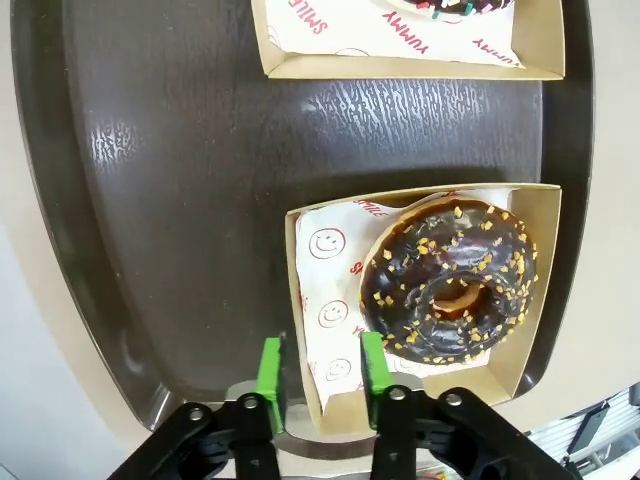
Depth comparison of the spot at pixel x=422, y=231 and the spot at pixel x=124, y=249: the farther is the spot at pixel x=124, y=249.
In this image, the depth of the spot at pixel x=131, y=451 is roughly 28 cm.
Comparing the spot at pixel x=300, y=259 with the spot at pixel x=147, y=390, the object at greater depth is the spot at pixel x=147, y=390.
The scene depth at the spot at pixel x=101, y=308 is 19 cm.
The z-distance from the camera to the spot at pixel x=25, y=284 is 20 cm.
